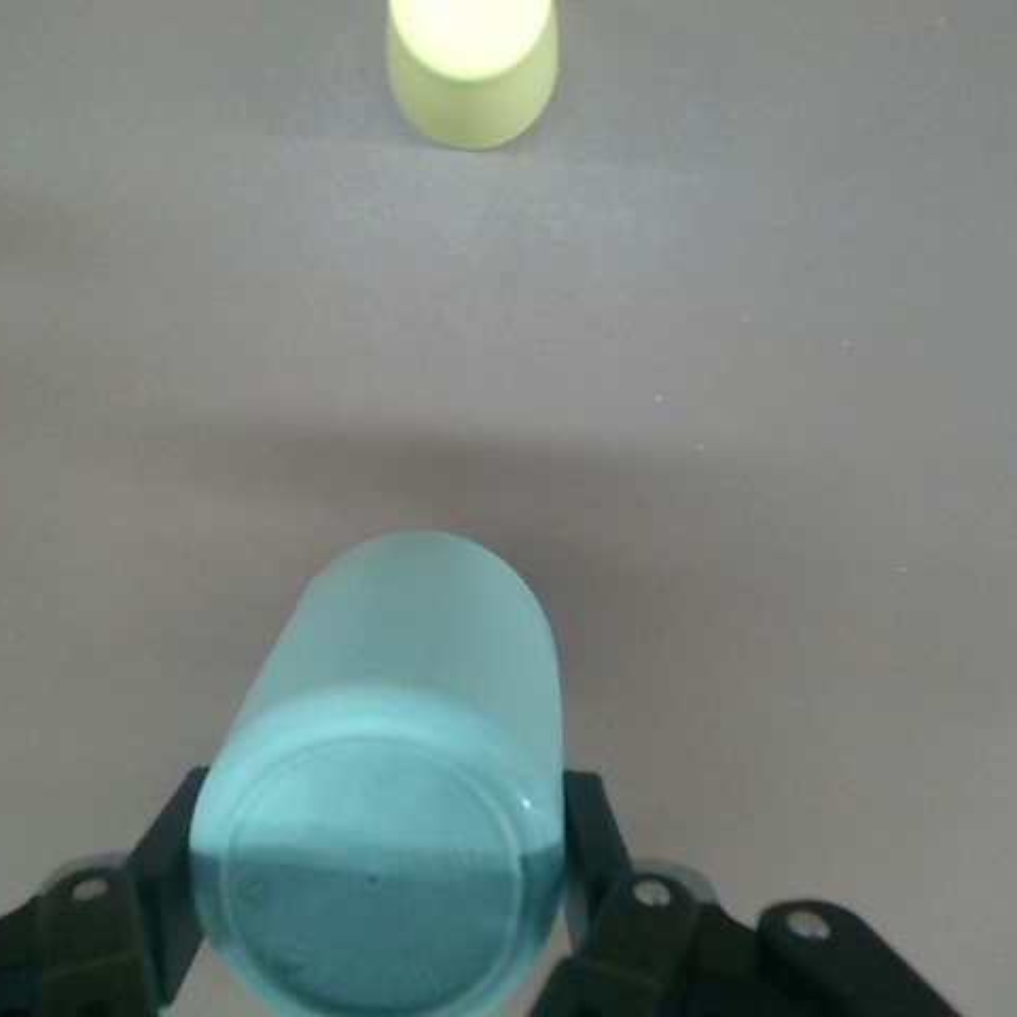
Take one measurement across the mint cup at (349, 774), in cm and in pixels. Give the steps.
True span: about 5.0 cm
Edge pixels: (210, 774), (560, 774)
Span in pixels = 560 - 210 = 350 px
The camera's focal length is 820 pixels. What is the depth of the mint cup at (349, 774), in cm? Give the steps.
Distance = focal length * true span / span in pixels = 820 * 5.0 / 350 = 11.7 cm
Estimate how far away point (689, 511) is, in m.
0.408
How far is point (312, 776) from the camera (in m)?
0.111
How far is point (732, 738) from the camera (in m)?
0.437
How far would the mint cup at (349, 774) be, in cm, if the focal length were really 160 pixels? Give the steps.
Distance = focal length * true span / span in pixels = 160 * 5.0 / 350 = 2.3 cm
